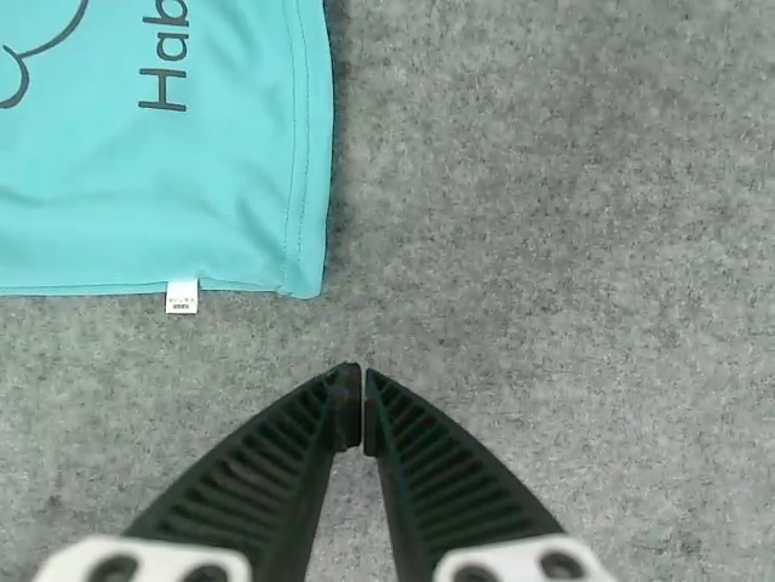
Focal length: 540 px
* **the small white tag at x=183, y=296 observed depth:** 25.2 centimeters.
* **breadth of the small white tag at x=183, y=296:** 1.4 centimeters.
